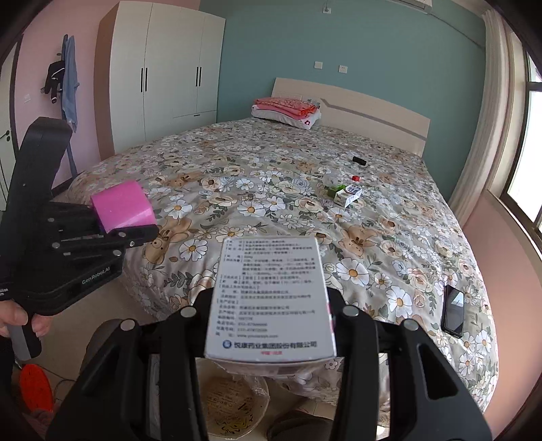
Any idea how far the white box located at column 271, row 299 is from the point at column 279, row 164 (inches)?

35.5 in

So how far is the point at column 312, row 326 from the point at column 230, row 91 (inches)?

119.3 in

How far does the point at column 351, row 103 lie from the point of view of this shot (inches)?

70.6 in

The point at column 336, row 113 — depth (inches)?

75.1 in

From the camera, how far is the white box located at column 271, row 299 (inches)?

2.9 in

